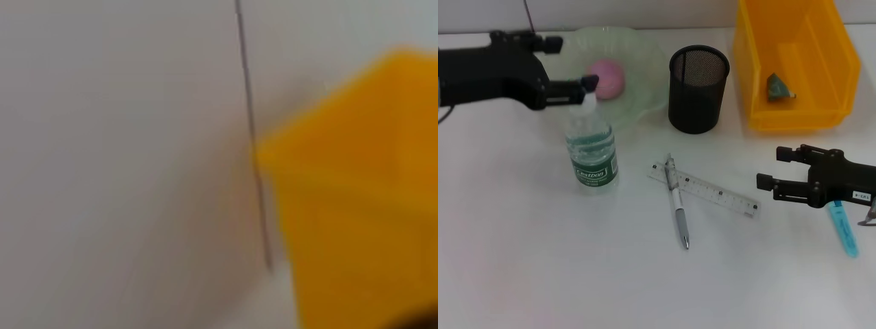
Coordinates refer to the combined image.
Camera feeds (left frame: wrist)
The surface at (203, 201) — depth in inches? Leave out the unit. 22.5
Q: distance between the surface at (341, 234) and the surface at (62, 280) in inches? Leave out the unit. 5.3
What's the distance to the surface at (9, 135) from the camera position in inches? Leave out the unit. 17.9
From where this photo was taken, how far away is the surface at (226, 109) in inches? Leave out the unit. 22.4
